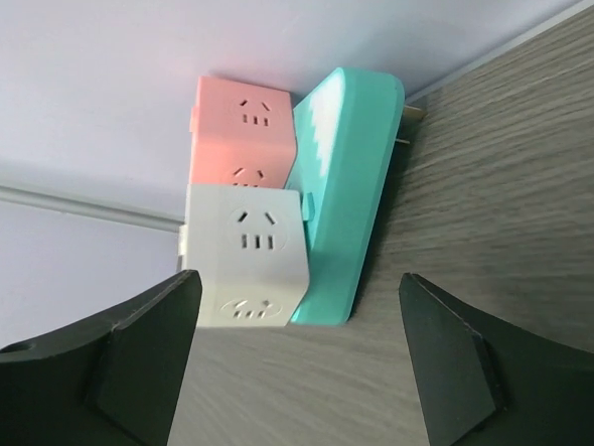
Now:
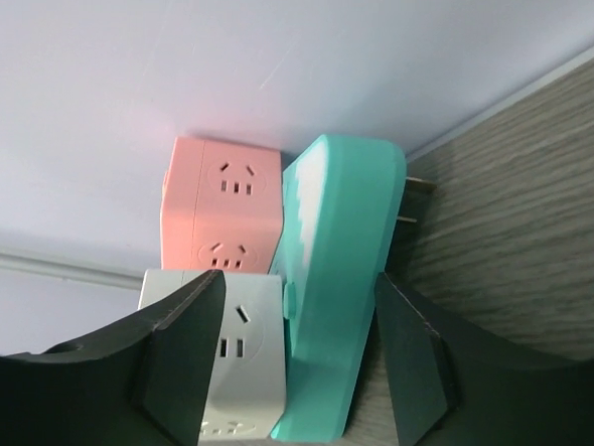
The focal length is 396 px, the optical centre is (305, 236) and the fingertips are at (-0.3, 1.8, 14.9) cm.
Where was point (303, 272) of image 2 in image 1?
[321, 182]
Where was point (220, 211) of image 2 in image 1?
[244, 139]
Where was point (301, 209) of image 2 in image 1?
[317, 133]
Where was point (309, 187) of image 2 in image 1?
[325, 114]
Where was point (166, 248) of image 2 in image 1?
[198, 171]
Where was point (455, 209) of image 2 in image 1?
[440, 145]
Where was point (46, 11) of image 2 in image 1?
out of view
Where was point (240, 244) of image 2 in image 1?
[258, 169]
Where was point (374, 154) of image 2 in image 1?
[380, 83]
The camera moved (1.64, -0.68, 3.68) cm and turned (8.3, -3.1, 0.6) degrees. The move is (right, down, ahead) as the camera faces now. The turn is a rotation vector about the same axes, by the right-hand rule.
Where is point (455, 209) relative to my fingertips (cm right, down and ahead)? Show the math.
Same point in image 1: (440, 145)
Lens distortion: small
Without the rotation = (440, 145) rotated by (-8.3, 3.1, -0.6) degrees = (460, 201)
Parallax in y = 201 − 209 = -8 px, too small to triangulate
Depth ≈ 13.7 cm
Right of the camera = (x − centre x) × depth / focal length = (455 − 305) × 13.7 / 396 = 5.2 cm
Down from the camera = (y − centre y) × depth / focal length = (209 − 236) × 13.7 / 396 = -0.9 cm
From the fingertips = (right, down, depth) − fingertips = (5.2, -0.9, 13.7) − (-0.3, 1.8, 14.9) = (5.5, -2.7, -1.2) cm
Would closing now pinch that exact spot? no
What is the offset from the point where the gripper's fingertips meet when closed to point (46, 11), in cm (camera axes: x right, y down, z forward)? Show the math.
Same point in image 1: out of view, so can't triangulate
Depth ≈ 13.0 cm
Right of the camera = (x − centre x) × depth / focal length = (46 − 305) × 13.0 / 396 = -8.5 cm
Down from the camera = (y − centre y) × depth / focal length = (11 − 236) × 13.0 / 396 = -7.4 cm
From the fingertips = (right, down, depth) − fingertips = (-8.5, -7.4, 13.0) − (-0.3, 1.8, 14.9) = (-8.2, -9.2, -1.9) cm
Would closing now pinch that exact spot? no
